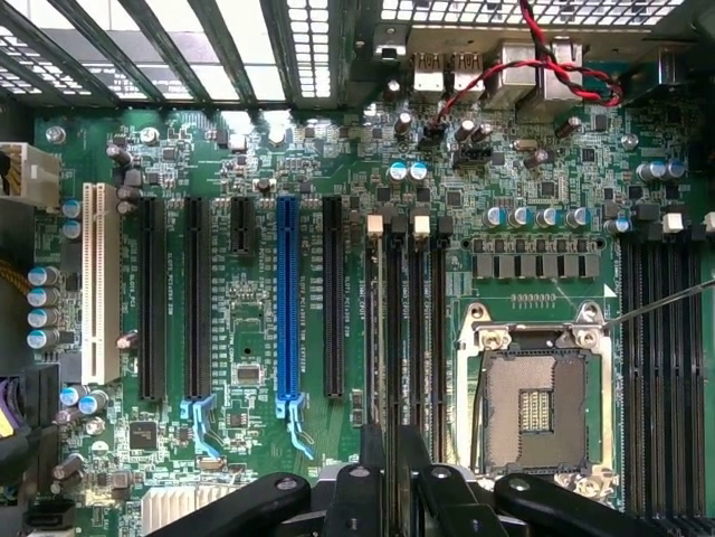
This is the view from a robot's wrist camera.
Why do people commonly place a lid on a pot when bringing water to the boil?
A lid retains heat and steam, so the water boils sooner.

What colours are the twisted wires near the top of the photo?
Red and black

Q: distance between the surface at 502,40 and the socket at 534,396, in mm?
About 159 mm

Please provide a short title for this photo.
Robot Gripper Above a Computer Motherboard

Tell me the distance from the camera to the surface at 27,301. Use mm.
About 199 mm

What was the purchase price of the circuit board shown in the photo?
The price of the circuit board cannot be determined from the photo.

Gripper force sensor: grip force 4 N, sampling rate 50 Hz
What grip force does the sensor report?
4 N

does the surface at 623,148 sit closer to the lens than the surface at 97,340 does
No

